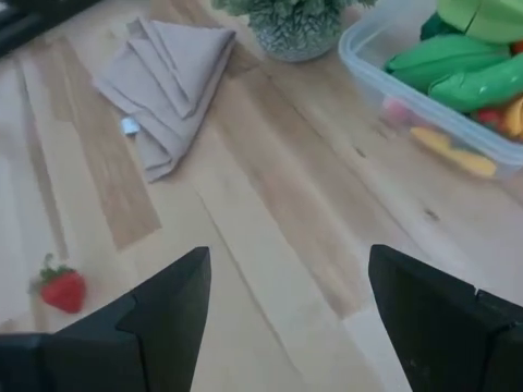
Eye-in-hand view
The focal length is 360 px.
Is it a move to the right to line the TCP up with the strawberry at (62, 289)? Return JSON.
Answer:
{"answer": false}
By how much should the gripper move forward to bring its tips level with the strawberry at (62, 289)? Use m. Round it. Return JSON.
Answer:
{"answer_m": 0.14}
